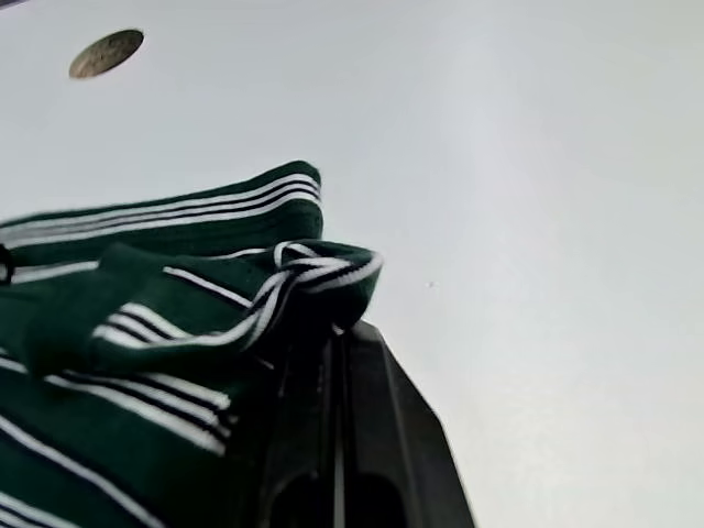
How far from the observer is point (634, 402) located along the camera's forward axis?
0.096 metres

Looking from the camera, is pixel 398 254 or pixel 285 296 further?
pixel 398 254

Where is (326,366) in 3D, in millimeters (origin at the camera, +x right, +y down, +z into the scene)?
(-5, 16, 69)

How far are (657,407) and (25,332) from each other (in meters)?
0.198

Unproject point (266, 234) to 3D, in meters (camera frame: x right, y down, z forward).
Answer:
(-0.031, -0.020, 0.124)

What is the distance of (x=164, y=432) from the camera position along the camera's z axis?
0.317 feet

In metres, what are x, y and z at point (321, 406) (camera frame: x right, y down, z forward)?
(-0.005, 0.022, 0.062)

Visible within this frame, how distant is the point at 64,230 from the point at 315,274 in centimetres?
13.4

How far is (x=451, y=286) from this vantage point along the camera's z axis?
0.389 feet

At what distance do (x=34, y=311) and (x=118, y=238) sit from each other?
38mm

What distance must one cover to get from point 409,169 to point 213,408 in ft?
0.388

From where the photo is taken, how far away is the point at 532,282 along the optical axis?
0.116m

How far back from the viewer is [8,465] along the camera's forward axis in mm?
101

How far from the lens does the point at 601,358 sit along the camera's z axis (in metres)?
0.102

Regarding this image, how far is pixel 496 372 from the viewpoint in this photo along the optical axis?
0.339 ft

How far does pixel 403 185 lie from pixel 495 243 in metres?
0.045

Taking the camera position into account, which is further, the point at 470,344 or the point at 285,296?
the point at 470,344

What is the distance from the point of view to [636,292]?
0.361 feet

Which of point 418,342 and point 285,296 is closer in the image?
point 285,296

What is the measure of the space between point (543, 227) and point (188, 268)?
0.130 metres

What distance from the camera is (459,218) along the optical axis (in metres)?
0.132
